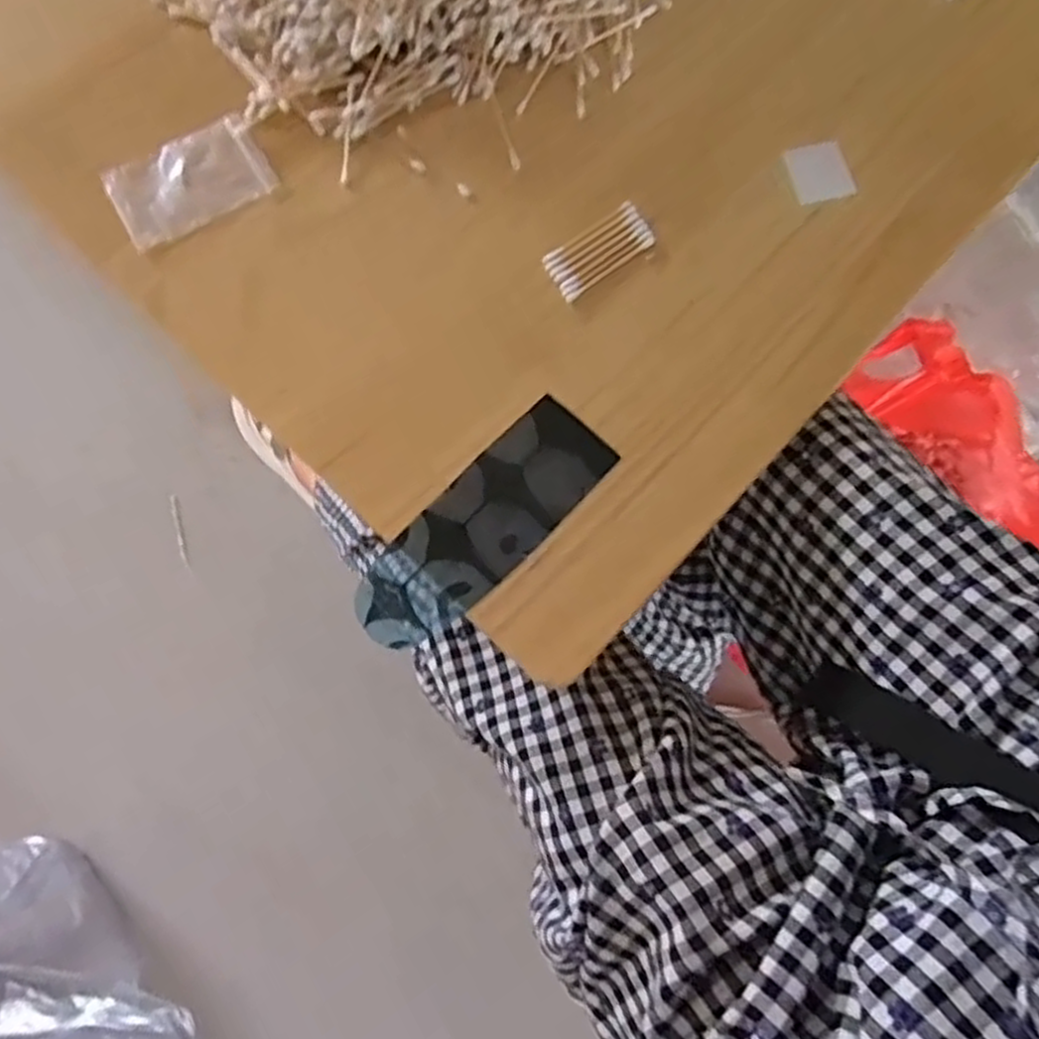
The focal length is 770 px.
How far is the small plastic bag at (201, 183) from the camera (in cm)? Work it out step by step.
Edge pixels: (117, 217), (261, 150)
Real size ≈ 10.4 cm
Apparent size = √((261 − 117)² + (217 − 150)²) = 159 px
Distance = focal length × real size / apparent size = 770 × 10.4 / 159 = 50.4 cm
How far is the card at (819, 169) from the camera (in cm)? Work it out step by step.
Edge pixels: (810, 144), (828, 203)
Real size ≈ 4.1 cm
Apparent size = √((828 − 810)² + (203 − 144)²) = 62 px
Distance = focal length × real size / apparent size = 770 × 4.1 / 62 = 50.9 cm
